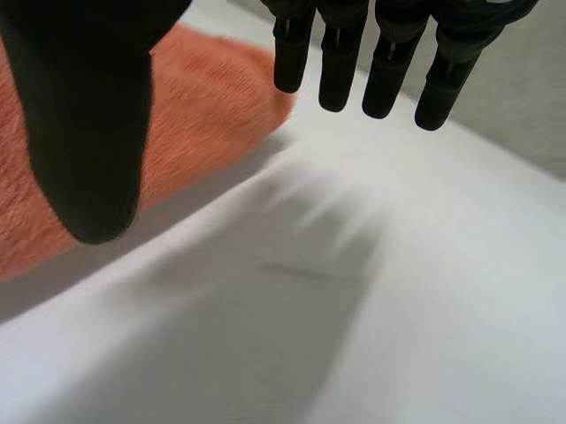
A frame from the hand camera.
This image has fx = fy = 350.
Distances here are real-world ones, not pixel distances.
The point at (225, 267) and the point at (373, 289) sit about 8.2 cm from each other.
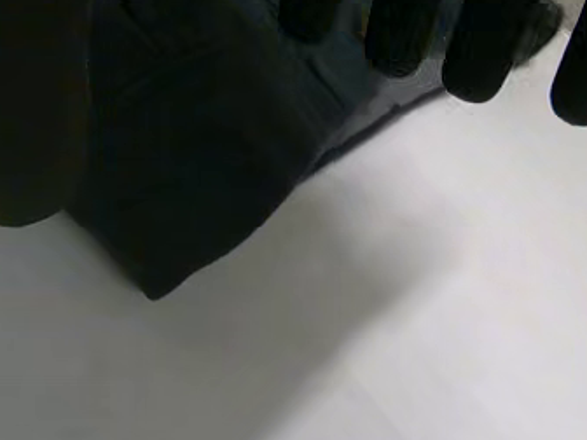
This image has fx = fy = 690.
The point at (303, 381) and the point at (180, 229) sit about 4.7 cm from each other.
